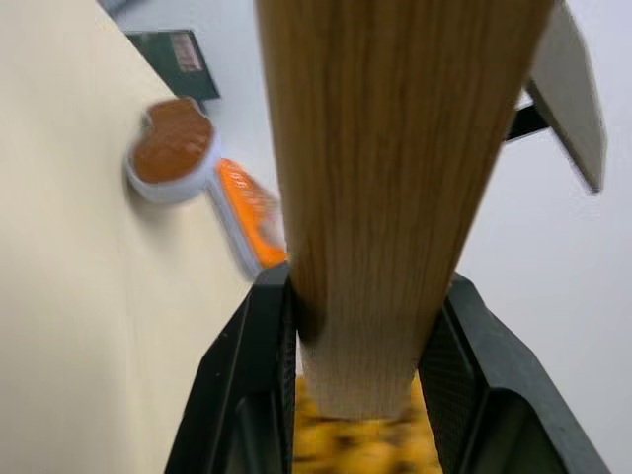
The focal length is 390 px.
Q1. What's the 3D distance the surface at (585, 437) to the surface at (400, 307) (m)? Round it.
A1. roughly 0.03 m

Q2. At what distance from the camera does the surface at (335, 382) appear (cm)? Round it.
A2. roughly 10 cm

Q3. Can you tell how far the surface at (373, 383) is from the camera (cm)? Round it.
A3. roughly 9 cm

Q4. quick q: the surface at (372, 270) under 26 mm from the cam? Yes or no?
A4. no

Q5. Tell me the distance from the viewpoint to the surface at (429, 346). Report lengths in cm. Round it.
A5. roughly 8 cm

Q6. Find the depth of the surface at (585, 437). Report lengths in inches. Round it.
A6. roughly 2 in

